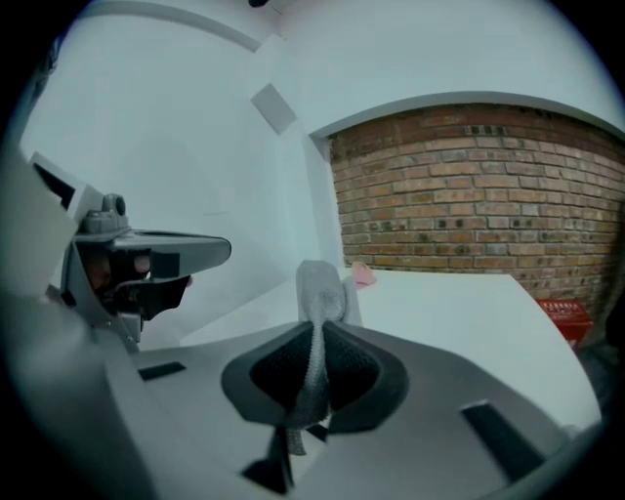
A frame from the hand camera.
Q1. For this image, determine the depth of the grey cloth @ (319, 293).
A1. 11.6 cm

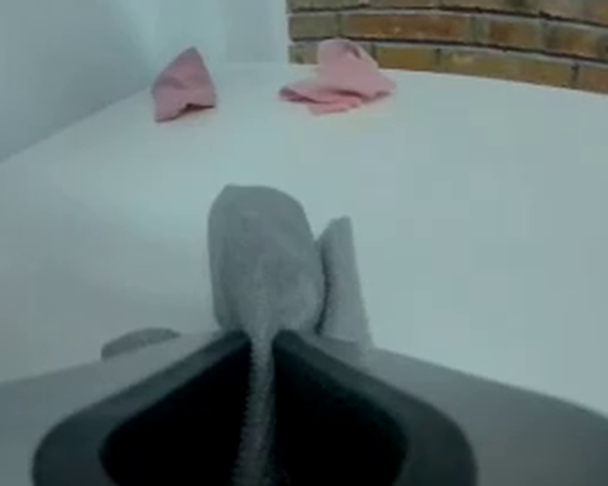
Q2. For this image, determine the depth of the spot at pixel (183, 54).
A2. 35.9 cm

